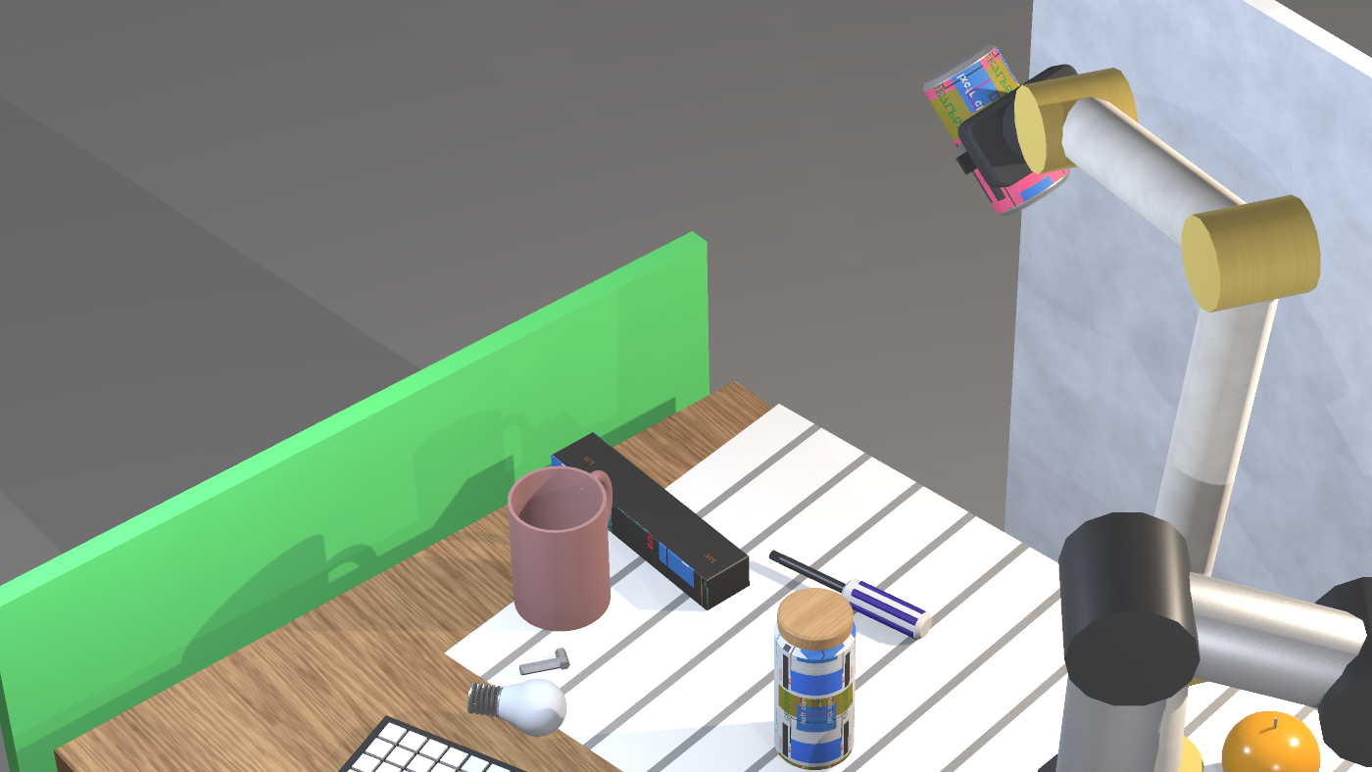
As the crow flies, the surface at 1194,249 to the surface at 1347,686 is 1.0 feet.
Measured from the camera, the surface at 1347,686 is 7.8 feet away.
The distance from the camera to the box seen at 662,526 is 9.8 feet.
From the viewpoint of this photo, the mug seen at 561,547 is 9.5 feet away.
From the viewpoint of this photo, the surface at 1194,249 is 7.7 feet away.
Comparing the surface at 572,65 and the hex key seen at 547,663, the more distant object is the surface at 572,65.
